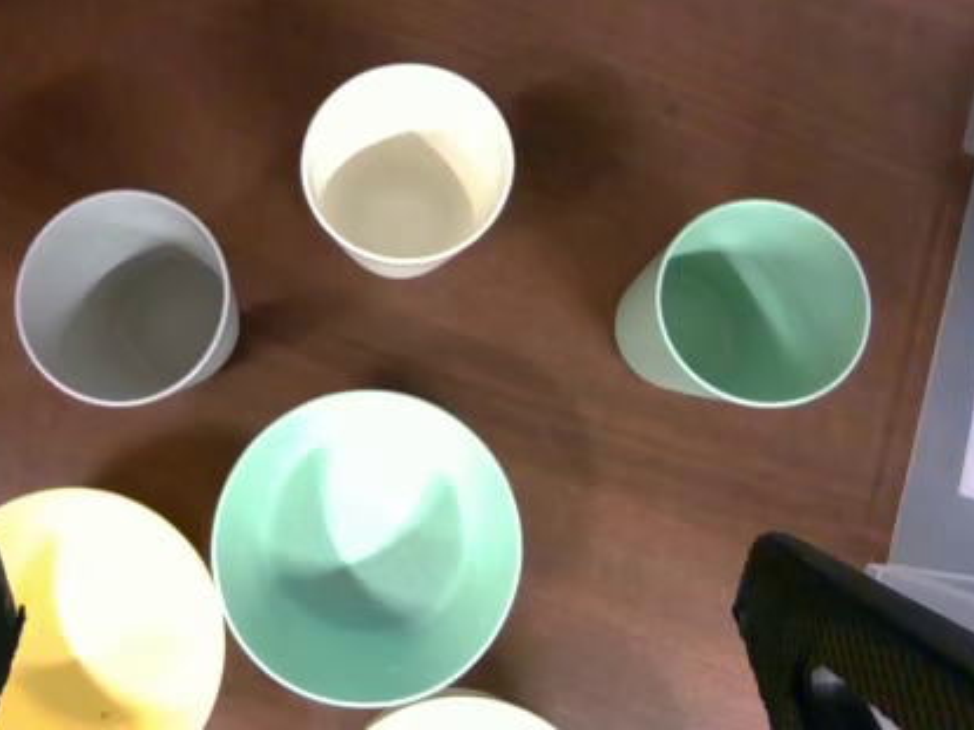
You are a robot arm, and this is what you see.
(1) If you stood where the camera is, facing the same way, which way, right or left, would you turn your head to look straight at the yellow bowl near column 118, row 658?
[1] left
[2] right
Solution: 1
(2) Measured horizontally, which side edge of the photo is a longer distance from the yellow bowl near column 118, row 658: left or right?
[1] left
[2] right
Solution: 2
